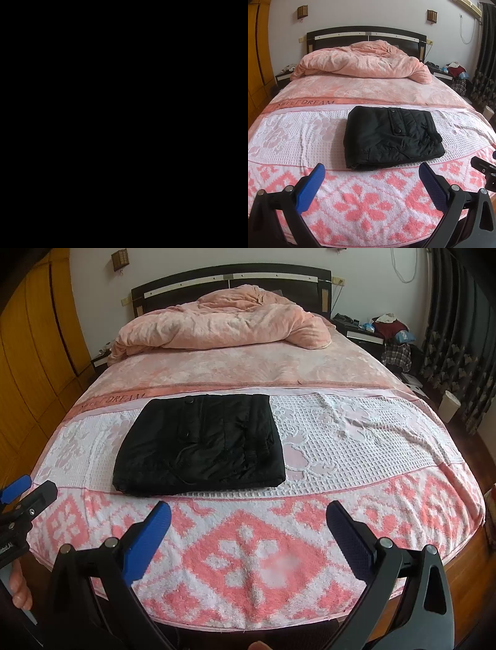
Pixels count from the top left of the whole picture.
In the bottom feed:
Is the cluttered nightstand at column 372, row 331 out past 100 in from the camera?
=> no
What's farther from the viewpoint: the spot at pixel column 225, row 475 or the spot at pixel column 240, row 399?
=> the spot at pixel column 240, row 399
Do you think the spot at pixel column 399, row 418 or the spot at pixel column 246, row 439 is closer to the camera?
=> the spot at pixel column 246, row 439
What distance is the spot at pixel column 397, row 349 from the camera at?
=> around 55.1 in
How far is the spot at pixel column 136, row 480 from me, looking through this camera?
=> around 11.0 in
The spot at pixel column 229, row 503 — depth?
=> around 12.9 in
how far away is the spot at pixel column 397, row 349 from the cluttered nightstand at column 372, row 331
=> around 17.7 in
